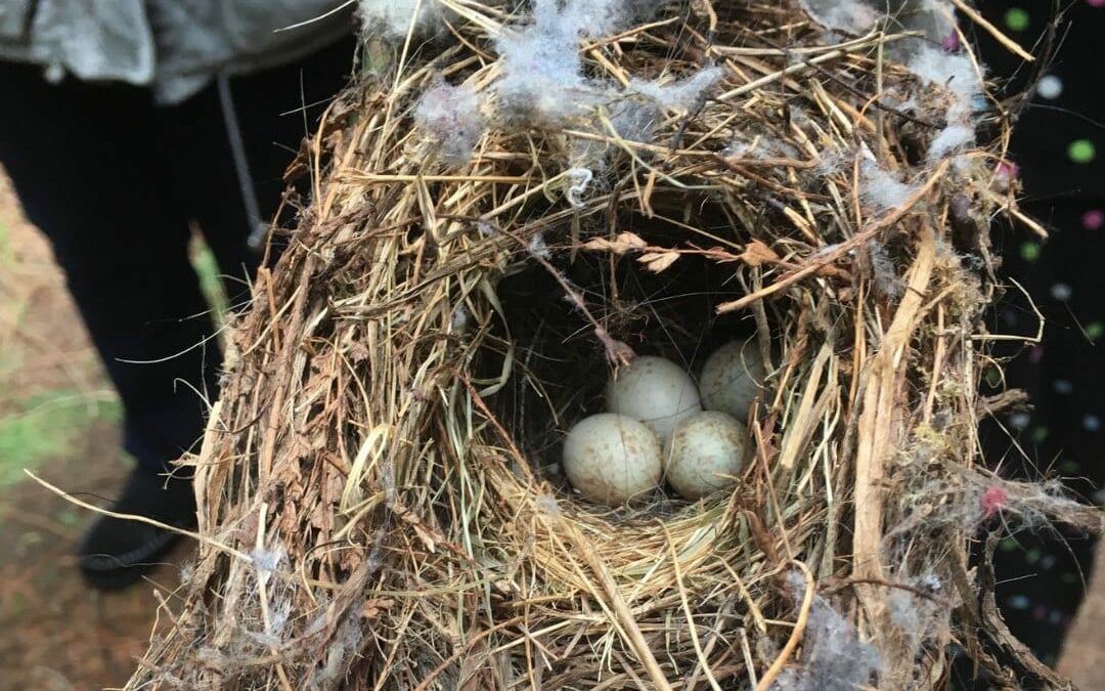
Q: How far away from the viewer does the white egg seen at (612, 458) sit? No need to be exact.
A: ~22 cm.
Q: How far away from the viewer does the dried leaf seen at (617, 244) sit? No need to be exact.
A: ~18 cm.
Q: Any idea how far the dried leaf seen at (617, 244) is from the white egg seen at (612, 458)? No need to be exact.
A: ~5 cm.
